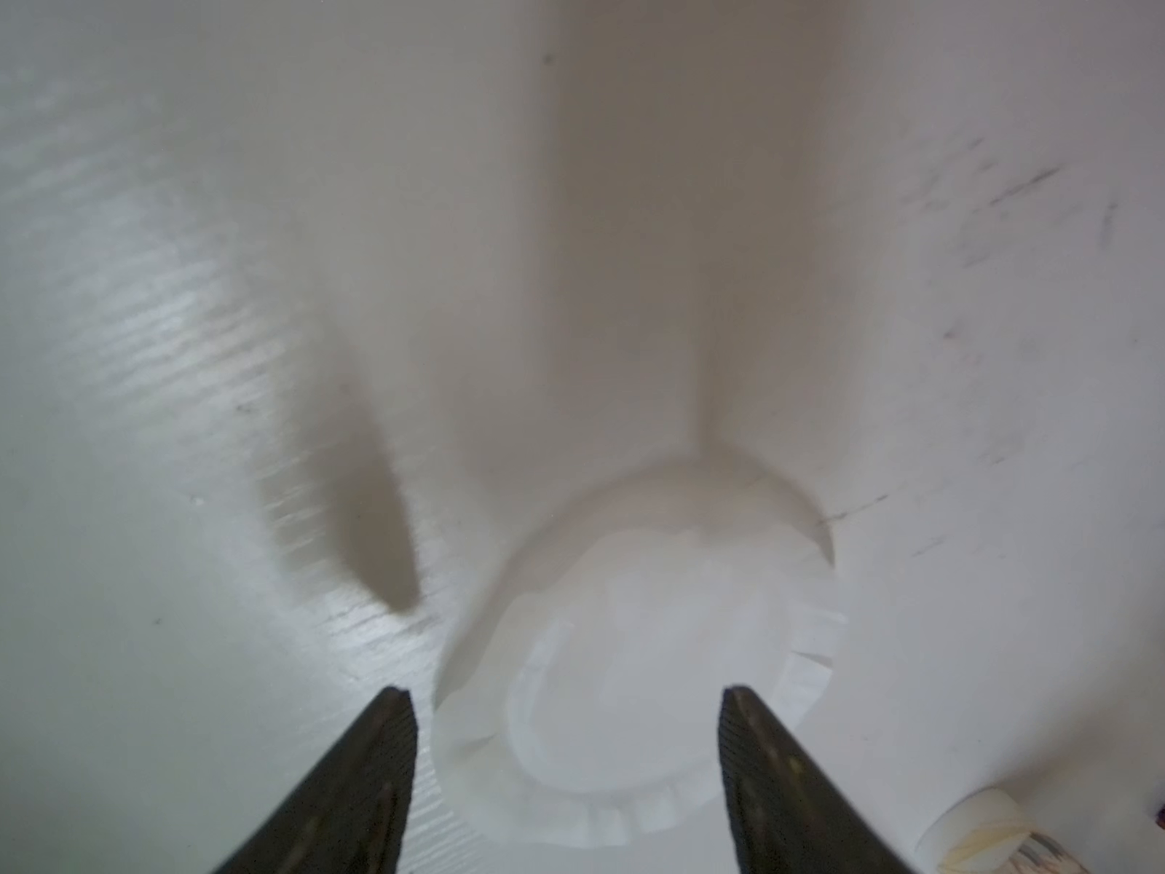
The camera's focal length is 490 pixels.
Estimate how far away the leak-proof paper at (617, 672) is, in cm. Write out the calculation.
True size ≈ 12.8 cm
Edge pixels: (462, 815), (807, 498)
Size in the image = sqrt((807 - 462)^2 + (815 - 498)^2) = 469 px
Distance = focal length * true size / size in the image = 490 * 12.8 / 469 = 13.4 cm
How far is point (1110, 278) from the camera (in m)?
0.13
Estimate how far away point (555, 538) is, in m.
0.11
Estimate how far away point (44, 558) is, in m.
0.08
